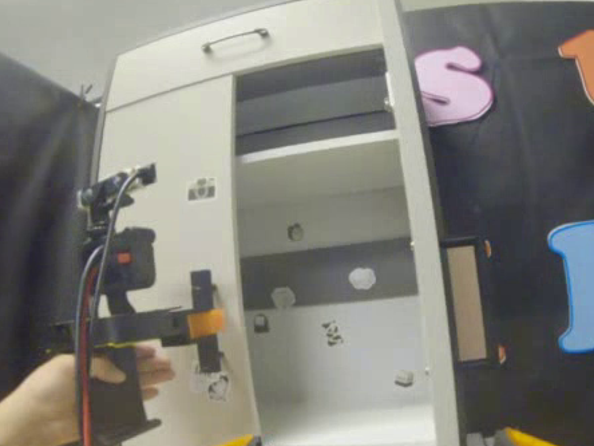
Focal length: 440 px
Of the spot at (117, 261) and the spot at (195, 152), which is a longer way from the camera?

spot at (195, 152)

Of the spot at (422, 196) and the spot at (10, 260), which is a longer way from the camera?

spot at (10, 260)

Of the spot at (434, 63) and the spot at (347, 173), which is a longer way from the camera?

spot at (434, 63)

